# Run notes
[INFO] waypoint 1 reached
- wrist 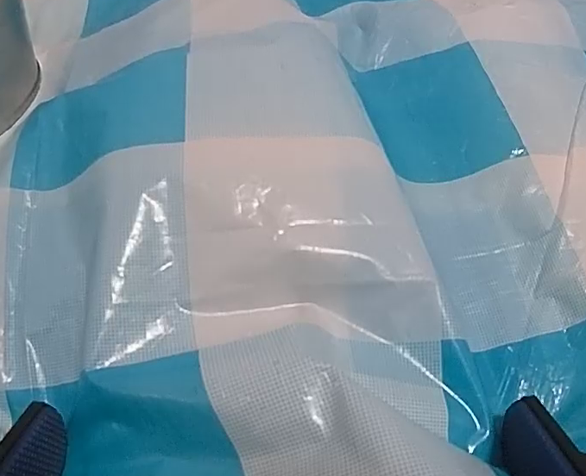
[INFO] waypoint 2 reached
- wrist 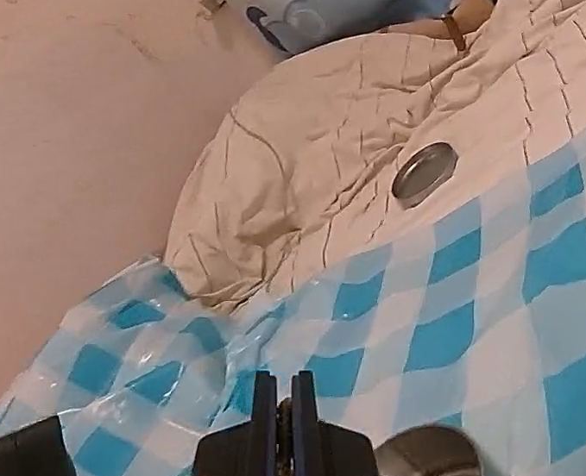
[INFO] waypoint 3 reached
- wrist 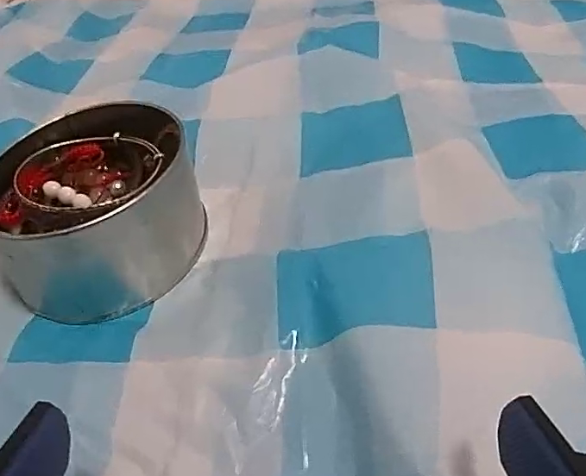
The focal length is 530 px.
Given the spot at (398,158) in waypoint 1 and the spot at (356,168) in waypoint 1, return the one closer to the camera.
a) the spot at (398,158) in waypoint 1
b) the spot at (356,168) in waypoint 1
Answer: b) the spot at (356,168) in waypoint 1
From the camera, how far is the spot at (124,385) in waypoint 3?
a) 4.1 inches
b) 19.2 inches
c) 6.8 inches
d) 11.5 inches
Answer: c) 6.8 inches
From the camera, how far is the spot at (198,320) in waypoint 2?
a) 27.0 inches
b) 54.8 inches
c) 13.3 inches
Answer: a) 27.0 inches
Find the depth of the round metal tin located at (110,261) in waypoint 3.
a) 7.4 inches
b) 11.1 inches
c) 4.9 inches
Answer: a) 7.4 inches
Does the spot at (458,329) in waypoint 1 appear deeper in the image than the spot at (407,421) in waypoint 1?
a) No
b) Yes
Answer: b) Yes
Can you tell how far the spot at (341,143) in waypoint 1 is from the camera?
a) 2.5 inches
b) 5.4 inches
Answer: b) 5.4 inches
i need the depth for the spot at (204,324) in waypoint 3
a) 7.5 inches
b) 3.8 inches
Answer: a) 7.5 inches
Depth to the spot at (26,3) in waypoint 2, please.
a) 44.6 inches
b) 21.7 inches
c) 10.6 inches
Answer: a) 44.6 inches
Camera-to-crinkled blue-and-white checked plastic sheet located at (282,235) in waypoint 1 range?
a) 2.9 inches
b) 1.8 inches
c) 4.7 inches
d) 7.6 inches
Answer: c) 4.7 inches
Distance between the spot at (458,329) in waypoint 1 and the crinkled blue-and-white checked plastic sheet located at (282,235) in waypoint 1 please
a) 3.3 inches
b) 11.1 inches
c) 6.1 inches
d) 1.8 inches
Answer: d) 1.8 inches
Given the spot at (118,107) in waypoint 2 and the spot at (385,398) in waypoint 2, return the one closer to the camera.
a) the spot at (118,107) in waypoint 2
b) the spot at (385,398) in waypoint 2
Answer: b) the spot at (385,398) in waypoint 2
